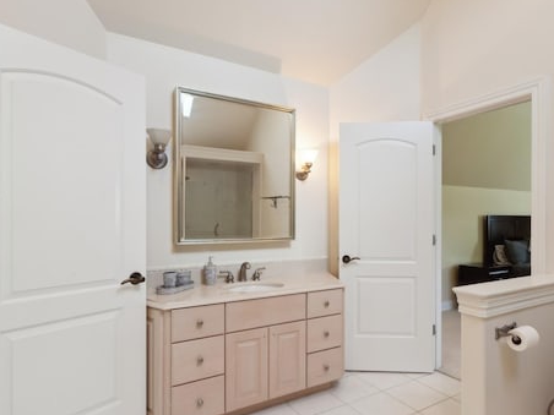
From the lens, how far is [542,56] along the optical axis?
194 cm

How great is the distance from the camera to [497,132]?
12.9 ft

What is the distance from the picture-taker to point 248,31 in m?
2.52

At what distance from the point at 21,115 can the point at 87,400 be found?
129 centimetres

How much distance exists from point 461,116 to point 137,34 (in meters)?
2.28

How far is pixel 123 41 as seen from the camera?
244cm

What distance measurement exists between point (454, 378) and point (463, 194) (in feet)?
8.72

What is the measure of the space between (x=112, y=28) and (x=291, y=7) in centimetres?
115

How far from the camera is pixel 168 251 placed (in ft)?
8.13

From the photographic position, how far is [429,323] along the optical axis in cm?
257

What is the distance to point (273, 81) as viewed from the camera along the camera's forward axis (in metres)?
2.91

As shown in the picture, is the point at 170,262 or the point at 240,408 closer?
the point at 240,408

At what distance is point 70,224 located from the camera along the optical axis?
1717mm

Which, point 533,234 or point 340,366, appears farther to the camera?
point 340,366

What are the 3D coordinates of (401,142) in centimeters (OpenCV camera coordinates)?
(98, -50, 265)

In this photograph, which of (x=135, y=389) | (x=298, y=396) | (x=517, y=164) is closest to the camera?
(x=135, y=389)

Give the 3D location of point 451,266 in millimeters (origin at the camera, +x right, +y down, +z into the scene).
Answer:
(2246, 757, 4231)

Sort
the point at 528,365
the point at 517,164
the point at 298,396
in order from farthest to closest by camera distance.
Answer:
the point at 517,164 → the point at 298,396 → the point at 528,365

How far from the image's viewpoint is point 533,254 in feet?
6.47

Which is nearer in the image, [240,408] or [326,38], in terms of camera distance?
[240,408]

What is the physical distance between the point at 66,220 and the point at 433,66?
2.61m

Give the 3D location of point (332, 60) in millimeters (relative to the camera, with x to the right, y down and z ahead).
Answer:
(471, -1199, 2872)

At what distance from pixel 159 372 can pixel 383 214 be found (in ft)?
5.95
